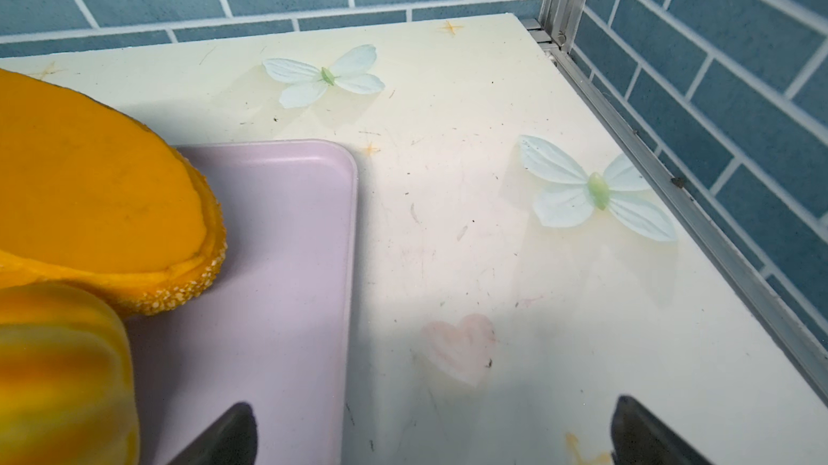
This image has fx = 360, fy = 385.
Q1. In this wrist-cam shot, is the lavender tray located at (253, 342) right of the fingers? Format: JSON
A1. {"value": false}

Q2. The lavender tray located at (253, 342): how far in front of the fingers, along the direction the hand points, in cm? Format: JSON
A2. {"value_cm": 6.9}

